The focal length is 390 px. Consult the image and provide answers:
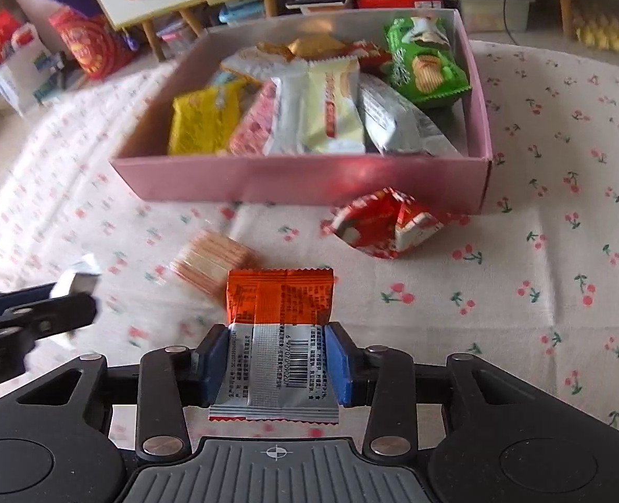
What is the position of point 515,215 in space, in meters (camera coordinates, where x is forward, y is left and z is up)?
(0.211, -0.124, 0.021)

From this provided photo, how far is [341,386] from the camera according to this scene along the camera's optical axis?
3.69 inches

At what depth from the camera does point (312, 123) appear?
227 mm

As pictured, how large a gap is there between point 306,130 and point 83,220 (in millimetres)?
209

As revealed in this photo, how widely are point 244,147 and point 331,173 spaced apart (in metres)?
0.07

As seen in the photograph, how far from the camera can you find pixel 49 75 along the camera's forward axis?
4.393 ft

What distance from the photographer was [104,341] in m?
0.22

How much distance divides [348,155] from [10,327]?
7.23 inches

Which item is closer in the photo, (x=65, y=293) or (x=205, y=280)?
(x=65, y=293)

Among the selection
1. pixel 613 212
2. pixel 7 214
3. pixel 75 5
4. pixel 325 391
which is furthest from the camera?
pixel 75 5

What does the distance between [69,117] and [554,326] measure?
555 millimetres

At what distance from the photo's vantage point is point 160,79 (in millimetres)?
399

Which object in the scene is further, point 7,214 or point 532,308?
point 7,214

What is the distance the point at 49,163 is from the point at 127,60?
113.6 centimetres

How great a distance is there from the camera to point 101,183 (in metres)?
0.32

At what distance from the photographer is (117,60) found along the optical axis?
1221 millimetres

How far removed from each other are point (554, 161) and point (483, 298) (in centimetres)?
12.0

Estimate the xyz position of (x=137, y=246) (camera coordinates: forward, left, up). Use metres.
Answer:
(0.260, 0.123, 0.003)

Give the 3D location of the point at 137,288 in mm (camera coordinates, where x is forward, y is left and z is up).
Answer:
(239, 113, -25)

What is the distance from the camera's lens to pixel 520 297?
7.23 inches

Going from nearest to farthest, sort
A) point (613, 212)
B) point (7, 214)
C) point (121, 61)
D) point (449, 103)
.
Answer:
point (613, 212), point (449, 103), point (7, 214), point (121, 61)

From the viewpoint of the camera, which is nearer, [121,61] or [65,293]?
[65,293]

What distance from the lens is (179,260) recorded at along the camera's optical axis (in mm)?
219
